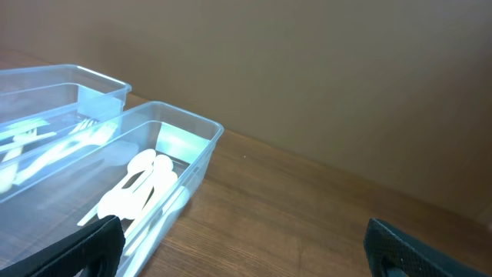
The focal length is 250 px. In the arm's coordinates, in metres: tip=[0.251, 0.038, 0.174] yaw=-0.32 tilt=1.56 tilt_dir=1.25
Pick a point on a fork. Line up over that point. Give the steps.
Fork: at (41, 161)
Where the gripper would land: below the picture
Gap right in the picture ≈ -0.236 m
Gap up in the picture ≈ 0.219 m
Picture right, in the arm's axes = (cos(yaw), sin(yaw)) = (cos(-0.32), sin(-0.32)) = (0.949, -0.315)
Picture up, in the arm's axes = (-sin(yaw), cos(yaw)) = (0.315, 0.949)
Move = gap right × picture right + gap up × picture up = -0.236 × (0.949, -0.315) + 0.219 × (0.315, 0.949) = (-0.155, 0.282) m
New position = tip + move = (0.251, 0.038) + (-0.155, 0.282) = (0.096, 0.320) m
Distance to move = √((-0.155)² + 0.282²) = 0.322 m
Lined up before moving (within 0.02 m)? 0.322 ≥ 0.02, so no
